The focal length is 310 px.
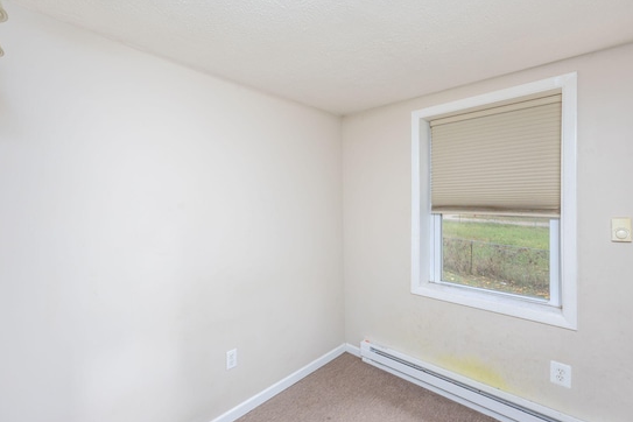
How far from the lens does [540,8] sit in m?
1.26

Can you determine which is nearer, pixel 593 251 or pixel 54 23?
pixel 54 23

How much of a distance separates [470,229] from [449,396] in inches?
46.7

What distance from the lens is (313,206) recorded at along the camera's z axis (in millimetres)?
2562

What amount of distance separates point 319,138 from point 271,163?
59cm

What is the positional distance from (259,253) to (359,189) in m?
1.07

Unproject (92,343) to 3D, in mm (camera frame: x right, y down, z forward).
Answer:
(-1055, 622, 1460)

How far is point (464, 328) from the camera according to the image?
2.14 meters

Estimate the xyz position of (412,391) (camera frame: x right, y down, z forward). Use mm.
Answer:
(694, 1308, 2256)

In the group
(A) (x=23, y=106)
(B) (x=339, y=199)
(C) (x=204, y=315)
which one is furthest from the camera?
(B) (x=339, y=199)

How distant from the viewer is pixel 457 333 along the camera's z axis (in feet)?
7.12

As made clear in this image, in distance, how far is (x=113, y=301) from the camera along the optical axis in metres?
1.52

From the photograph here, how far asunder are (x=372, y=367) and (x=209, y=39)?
259 centimetres

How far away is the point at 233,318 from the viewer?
2.02m

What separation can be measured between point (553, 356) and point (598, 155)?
45.7 inches

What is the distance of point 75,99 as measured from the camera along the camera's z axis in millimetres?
1391

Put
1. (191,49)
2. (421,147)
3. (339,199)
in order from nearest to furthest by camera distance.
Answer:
(191,49), (421,147), (339,199)

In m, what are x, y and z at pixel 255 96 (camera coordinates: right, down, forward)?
(-0.42, -0.80, 2.12)

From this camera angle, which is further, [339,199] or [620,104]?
[339,199]

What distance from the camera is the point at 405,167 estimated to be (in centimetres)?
240

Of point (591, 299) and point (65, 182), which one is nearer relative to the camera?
point (65, 182)

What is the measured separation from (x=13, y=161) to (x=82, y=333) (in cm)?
80

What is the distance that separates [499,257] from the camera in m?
2.14
